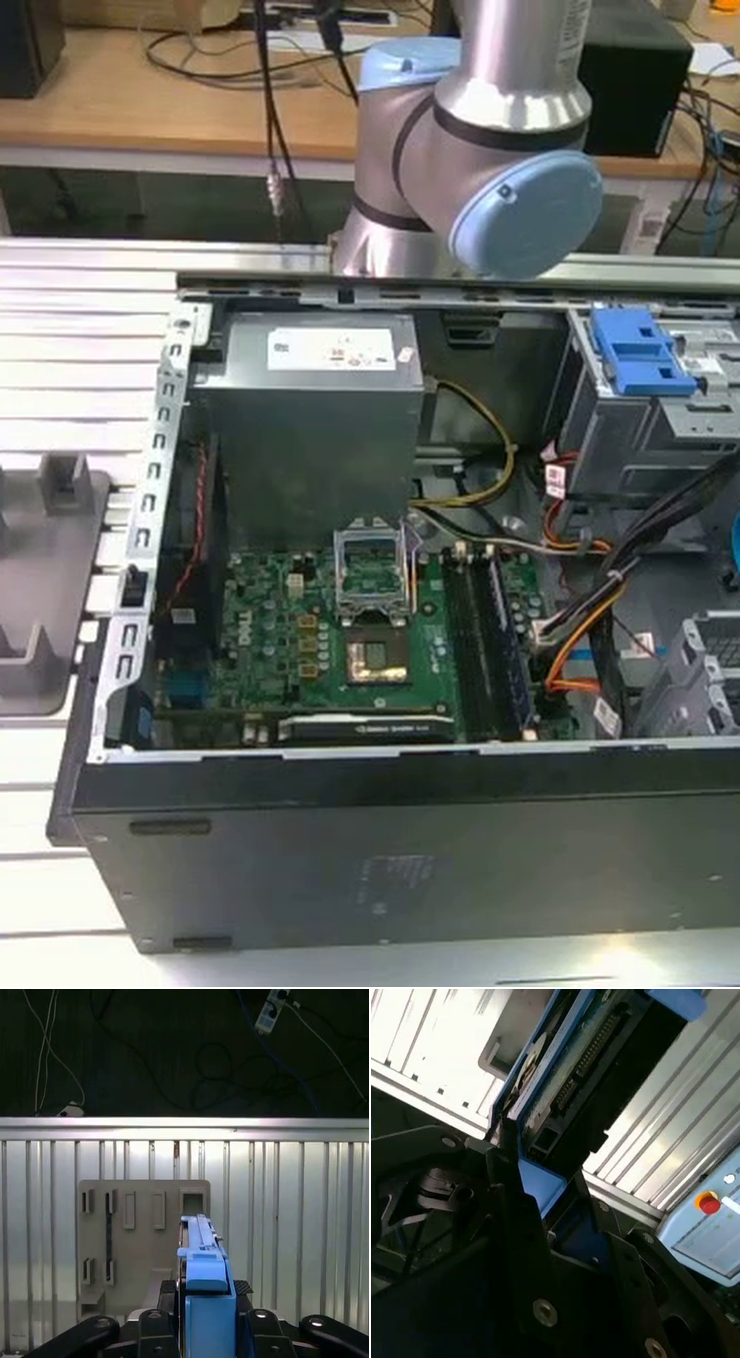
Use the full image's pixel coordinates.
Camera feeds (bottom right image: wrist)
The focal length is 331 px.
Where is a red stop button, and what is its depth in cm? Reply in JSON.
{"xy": [708, 1201], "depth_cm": 51.8}
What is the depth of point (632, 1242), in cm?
11.6
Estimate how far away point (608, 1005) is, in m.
0.109
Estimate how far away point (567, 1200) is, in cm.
13.6
